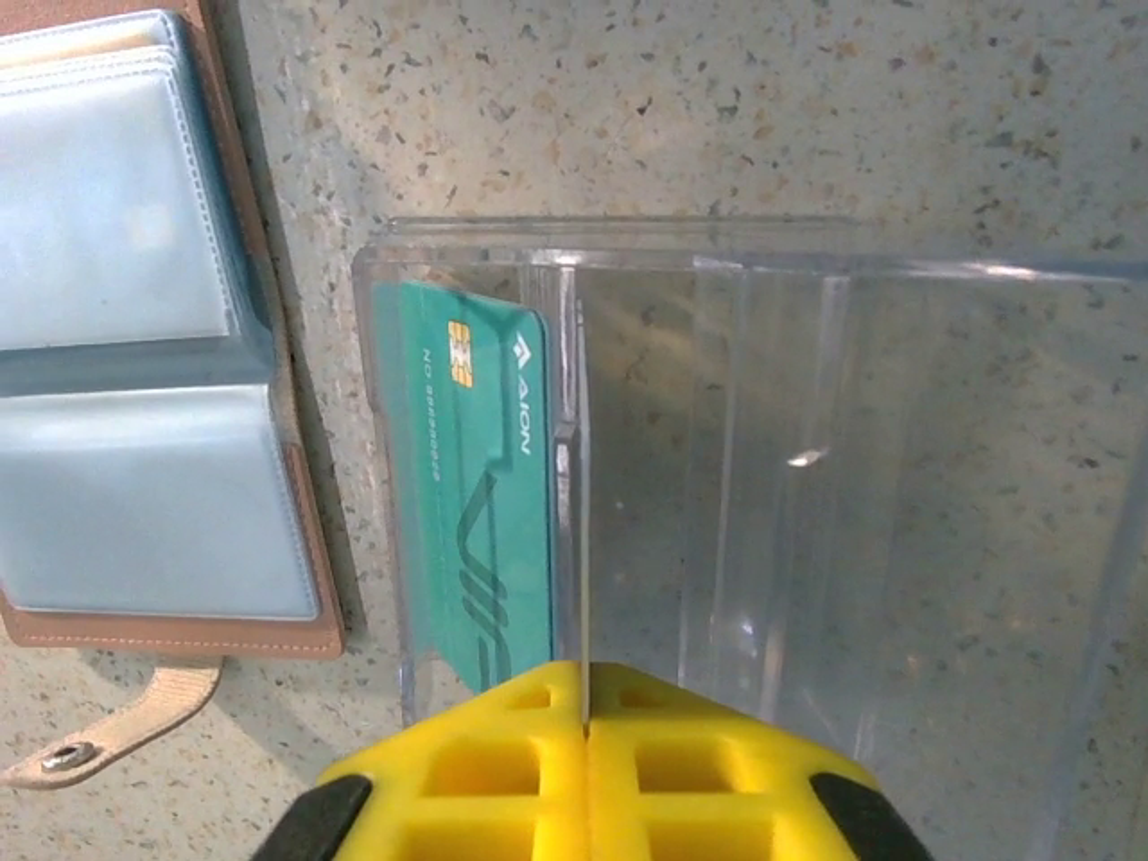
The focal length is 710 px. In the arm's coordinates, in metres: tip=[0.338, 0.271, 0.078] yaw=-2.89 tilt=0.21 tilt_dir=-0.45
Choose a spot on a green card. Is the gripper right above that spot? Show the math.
Green card: at (476, 485)
Going straight down, the gripper lands at: (634, 499)
Offset right in the picture ≈ -0.025 m
Offset up in the picture ≈ 0.016 m
Picture right, in the arm's axes = (cos(yaw), sin(yaw)) = (cos(-2.89), sin(-2.89)) = (-0.969, -0.249)
Picture up, in the arm's axes = (-sin(yaw), cos(yaw)) = (0.249, -0.969)
Move = offset right · picture right + offset up · picture up = -0.025 · (-0.969, -0.249) + 0.016 · (0.249, -0.969) = (0.028, -0.009) m
Target = tip + move = (0.338, 0.271) + (0.028, -0.009) = (0.366, 0.262) m
Distance to move = √(0.028² + (-0.009)²) = 0.029 m
Lined up (within 0.02 m)? 0.029 ≥ 0.02, so no
